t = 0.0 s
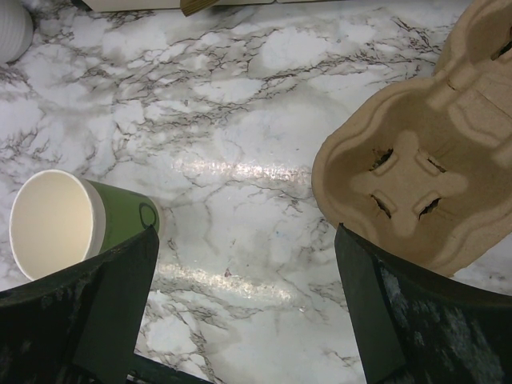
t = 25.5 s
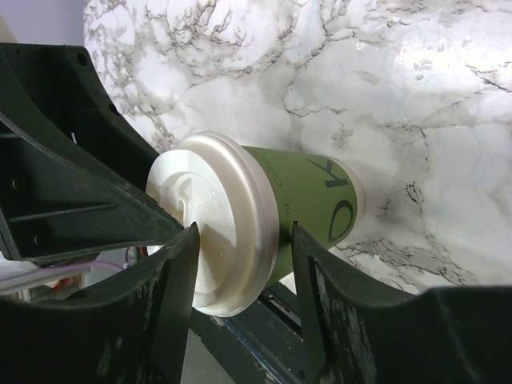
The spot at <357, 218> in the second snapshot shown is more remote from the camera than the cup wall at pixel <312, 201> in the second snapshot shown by 4 cm.
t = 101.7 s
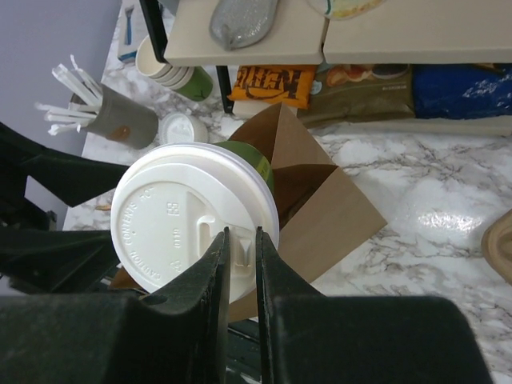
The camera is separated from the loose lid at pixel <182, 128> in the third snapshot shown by 65 cm.
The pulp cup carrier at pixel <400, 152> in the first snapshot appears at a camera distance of 22 cm.
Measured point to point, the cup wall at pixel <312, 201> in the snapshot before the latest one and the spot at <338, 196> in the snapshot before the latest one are 3 cm apart.
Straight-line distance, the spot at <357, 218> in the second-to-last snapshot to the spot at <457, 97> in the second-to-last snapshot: 9 cm.
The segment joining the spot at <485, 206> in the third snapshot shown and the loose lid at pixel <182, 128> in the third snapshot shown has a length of 55 cm.
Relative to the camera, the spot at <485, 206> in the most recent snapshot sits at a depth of 45 cm.
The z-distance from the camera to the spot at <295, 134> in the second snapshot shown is 25 cm.
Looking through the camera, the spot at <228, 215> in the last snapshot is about 14 cm away.
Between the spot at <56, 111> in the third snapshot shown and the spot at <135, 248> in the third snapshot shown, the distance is 61 cm.
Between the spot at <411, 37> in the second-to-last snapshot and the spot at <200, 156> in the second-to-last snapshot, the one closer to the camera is the spot at <200, 156> in the second-to-last snapshot.
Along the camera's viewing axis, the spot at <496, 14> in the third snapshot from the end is 18 cm out.
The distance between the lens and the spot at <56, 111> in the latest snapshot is 62 cm.
